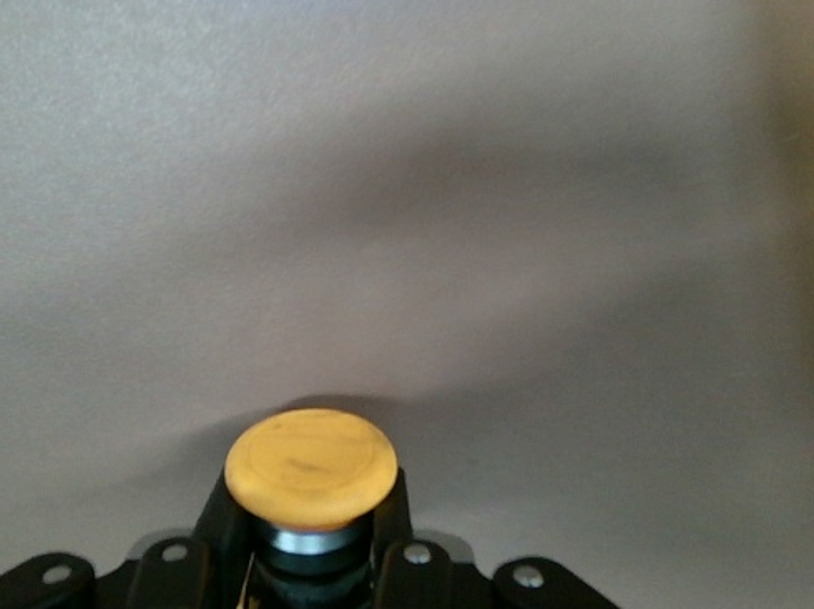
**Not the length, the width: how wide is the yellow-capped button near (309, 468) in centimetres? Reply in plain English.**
It's about 3.8 cm across.

